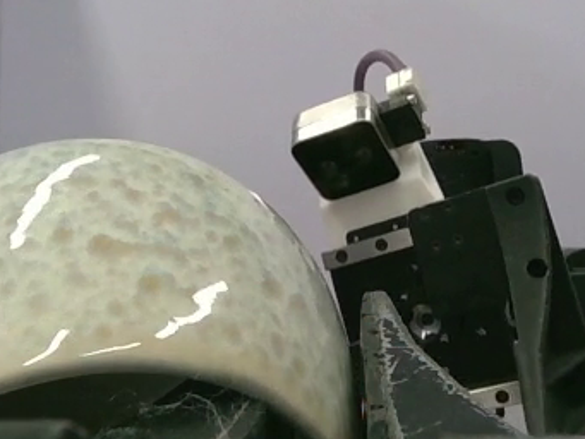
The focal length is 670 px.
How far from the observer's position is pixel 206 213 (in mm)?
107

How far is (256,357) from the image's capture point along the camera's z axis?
0.09 m

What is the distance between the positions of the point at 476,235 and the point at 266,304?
0.663 ft

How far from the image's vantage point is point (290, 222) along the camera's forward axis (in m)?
0.78

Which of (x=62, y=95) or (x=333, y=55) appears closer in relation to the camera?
(x=333, y=55)

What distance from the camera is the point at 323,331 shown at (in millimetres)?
104

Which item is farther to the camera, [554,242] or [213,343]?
[554,242]

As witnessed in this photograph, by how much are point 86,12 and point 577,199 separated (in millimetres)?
666

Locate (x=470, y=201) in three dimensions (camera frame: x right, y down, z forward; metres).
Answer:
(0.078, -0.008, 0.284)

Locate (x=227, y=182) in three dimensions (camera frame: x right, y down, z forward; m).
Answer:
(-0.011, -0.007, 0.122)

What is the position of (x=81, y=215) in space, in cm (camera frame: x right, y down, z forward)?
(-2.9, -0.1, 9.7)

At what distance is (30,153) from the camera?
11.4cm

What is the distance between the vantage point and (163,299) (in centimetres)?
9.0

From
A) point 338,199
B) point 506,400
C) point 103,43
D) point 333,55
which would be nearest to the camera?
point 506,400

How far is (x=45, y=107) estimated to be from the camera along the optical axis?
36.31 inches

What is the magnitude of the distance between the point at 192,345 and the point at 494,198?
20.8 cm

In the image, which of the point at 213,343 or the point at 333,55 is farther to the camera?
the point at 333,55

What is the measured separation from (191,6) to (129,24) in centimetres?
9.0

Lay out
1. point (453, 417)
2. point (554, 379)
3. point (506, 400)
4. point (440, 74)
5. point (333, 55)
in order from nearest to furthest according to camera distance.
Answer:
point (453, 417)
point (554, 379)
point (506, 400)
point (440, 74)
point (333, 55)

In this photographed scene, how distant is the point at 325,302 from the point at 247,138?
2.309 feet

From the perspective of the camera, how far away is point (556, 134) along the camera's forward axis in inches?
26.70

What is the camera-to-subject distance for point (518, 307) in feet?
0.79

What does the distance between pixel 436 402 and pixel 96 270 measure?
0.05 m
